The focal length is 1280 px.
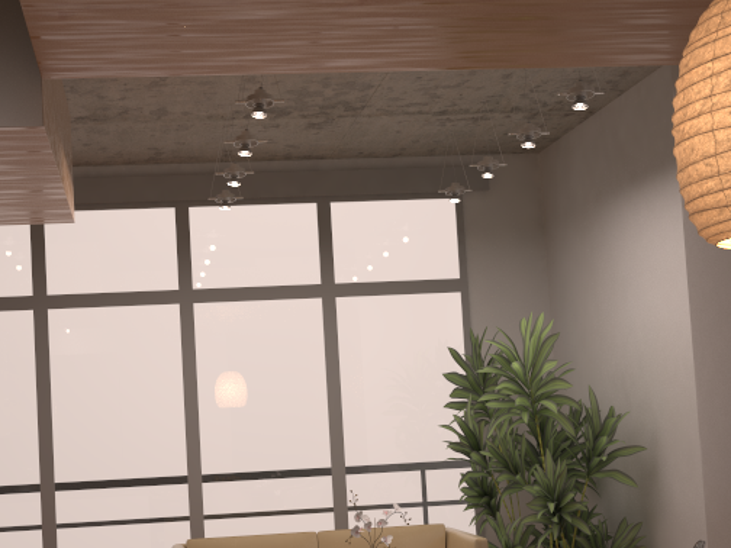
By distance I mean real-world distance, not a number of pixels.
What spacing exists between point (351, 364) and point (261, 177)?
1.48 metres

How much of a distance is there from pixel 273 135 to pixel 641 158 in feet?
7.74

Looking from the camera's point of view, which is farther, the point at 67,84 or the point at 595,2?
the point at 67,84

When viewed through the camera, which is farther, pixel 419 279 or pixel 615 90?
pixel 419 279

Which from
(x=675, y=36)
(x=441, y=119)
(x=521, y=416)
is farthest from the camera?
(x=441, y=119)

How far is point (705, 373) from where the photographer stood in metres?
5.29

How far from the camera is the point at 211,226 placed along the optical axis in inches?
358

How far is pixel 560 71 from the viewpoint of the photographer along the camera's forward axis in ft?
24.1

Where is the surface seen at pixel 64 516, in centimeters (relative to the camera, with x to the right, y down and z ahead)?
(-208, 168, 868)

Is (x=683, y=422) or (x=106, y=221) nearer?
(x=683, y=422)

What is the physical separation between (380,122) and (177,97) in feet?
4.95

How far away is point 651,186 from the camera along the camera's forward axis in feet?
24.9

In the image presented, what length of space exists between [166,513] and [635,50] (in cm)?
528

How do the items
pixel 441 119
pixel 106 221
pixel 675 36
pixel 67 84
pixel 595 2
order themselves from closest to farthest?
pixel 595 2 < pixel 675 36 < pixel 67 84 < pixel 441 119 < pixel 106 221

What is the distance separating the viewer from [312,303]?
915 centimetres

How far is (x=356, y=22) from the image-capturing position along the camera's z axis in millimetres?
4233

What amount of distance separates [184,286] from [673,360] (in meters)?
3.47

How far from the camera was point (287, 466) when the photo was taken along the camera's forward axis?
29.5ft

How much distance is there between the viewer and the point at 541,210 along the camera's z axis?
31.3 feet

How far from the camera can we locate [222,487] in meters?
8.89

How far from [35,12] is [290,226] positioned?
5337 mm

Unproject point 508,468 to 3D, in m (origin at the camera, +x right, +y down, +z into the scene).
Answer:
(0.87, 1.19, 7.82)

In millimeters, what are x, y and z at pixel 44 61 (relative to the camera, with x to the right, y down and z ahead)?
(-1114, -736, 4411)
